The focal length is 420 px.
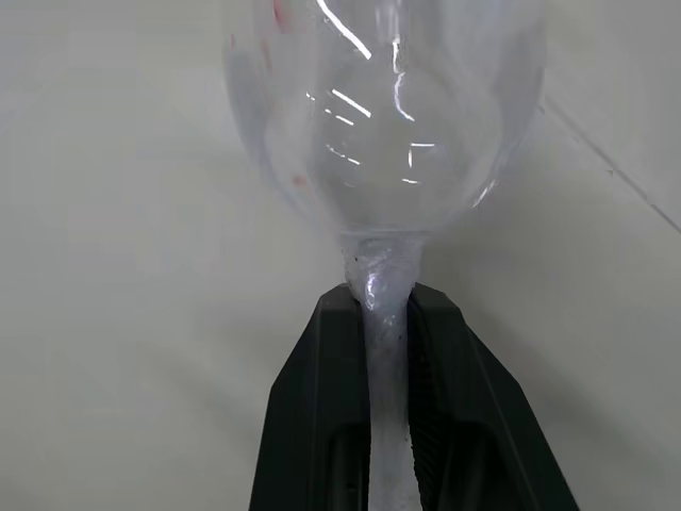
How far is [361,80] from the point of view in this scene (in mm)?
111

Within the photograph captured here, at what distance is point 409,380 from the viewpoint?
0.079 m

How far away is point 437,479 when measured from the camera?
0.064m

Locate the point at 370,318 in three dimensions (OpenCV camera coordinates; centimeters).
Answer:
(0.7, 1.2, 8.0)

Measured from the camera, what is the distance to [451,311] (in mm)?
74

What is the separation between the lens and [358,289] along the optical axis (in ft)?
0.268

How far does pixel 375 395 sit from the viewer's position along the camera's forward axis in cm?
7.8

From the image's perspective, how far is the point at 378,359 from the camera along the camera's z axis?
8.0 cm

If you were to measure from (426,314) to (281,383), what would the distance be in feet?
0.090

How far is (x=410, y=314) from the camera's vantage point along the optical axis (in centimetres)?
7.9

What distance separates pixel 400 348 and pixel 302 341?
0.022m

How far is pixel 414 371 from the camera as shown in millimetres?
76

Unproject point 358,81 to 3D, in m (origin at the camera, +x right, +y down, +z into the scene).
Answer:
(0.006, -0.046, 0.111)

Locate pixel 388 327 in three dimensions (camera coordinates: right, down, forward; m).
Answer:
(0.010, 0.014, 0.080)
